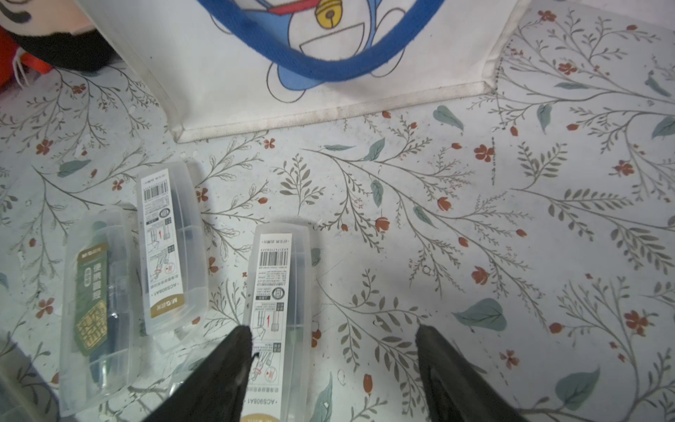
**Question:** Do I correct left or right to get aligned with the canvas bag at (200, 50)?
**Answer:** Left, judging by the image.

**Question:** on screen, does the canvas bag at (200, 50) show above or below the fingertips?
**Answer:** The canvas bag at (200, 50) appears above the fingertips in the frame.

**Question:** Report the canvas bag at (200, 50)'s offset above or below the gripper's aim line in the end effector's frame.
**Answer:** It's 4.2 in up in the gripper's frame.

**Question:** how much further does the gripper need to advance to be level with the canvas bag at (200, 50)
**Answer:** Still 5.3 in.

